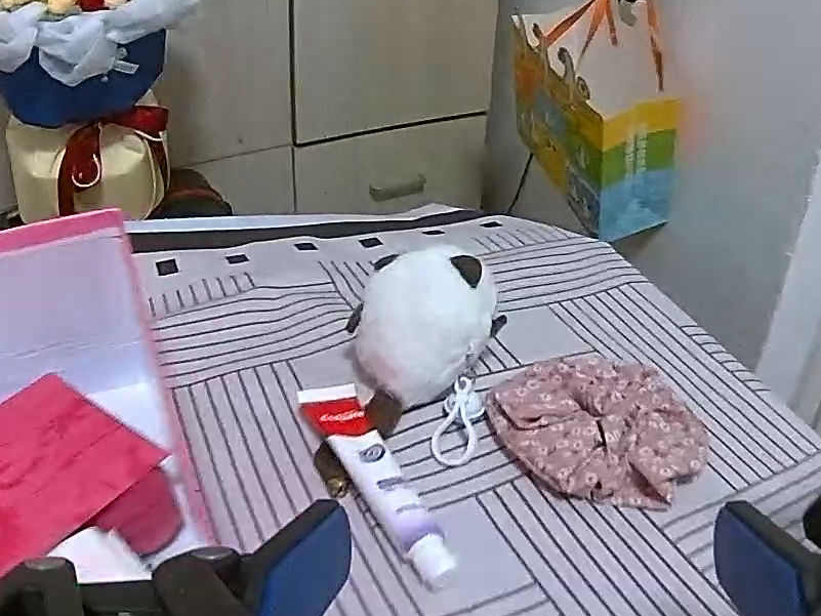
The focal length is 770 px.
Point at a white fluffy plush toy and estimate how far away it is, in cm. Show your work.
Pixel: (422, 325)
Edge pixels: (373, 384), (467, 255)
Size in the image = √((467 − 373)² + (384 − 255)²) = 160 px
True size ≈ 8.4 cm
Distance from the camera = focal length × true size / size in the image = 770 × 8.4 / 160 = 40.4 cm
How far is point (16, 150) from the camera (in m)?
0.709
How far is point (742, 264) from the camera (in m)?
0.857
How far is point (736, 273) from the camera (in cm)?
86.8
